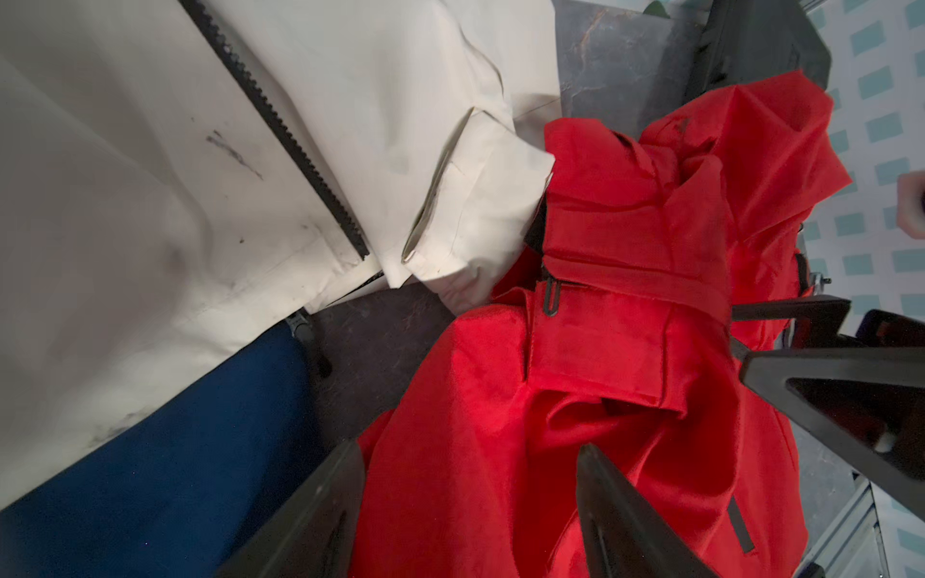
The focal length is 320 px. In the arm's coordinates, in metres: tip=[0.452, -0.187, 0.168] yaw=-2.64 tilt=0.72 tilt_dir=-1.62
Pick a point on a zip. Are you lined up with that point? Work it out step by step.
Zip: pixel (226, 59)
Spot straight below the gripper: (378, 383)
Gap right in the picture: about -0.083 m
Gap up in the picture: about 0.144 m
Picture right, in the arm's axes = (cos(yaw), sin(yaw)) = (cos(-2.64), sin(-2.64)) = (-0.877, -0.481)
Picture up, in the arm's axes = (-sin(yaw), cos(yaw)) = (0.481, -0.877)
Move = gap right * picture right + gap up * picture up = -0.083 * (-0.877, -0.481) + 0.144 * (0.481, -0.877) = (0.142, -0.086) m
New position = tip + move = (0.452, -0.187) + (0.142, -0.086) = (0.594, -0.273) m
Distance to move = sqrt(0.142^2 + (-0.086)^2) = 0.166 m
Lined up (within 0.02 m)? 0.166 >= 0.02, so no
